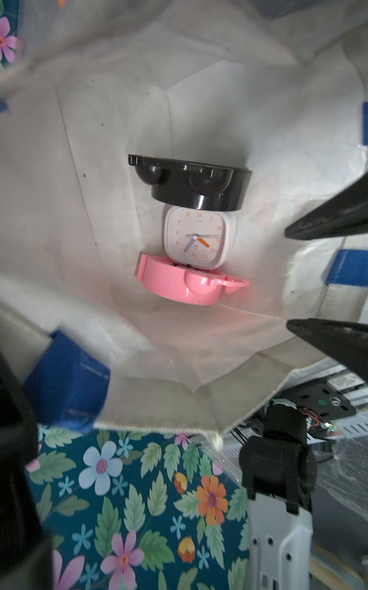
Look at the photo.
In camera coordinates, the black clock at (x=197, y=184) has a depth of 19.3 cm.
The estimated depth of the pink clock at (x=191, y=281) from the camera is 24.1 cm.
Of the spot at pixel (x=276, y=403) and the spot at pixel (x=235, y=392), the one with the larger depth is the spot at pixel (x=276, y=403).
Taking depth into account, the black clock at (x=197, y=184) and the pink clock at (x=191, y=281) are 10.1 cm apart.
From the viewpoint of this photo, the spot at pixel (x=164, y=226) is 29.1 cm away.
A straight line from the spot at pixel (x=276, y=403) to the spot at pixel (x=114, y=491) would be 39.1 cm long.
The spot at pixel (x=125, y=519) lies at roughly 43.9 cm from the camera.
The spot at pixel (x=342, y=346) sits 6.6 cm from the camera.
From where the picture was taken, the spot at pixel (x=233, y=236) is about 27.2 cm away.
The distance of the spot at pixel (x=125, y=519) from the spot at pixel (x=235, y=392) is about 53.6 cm.
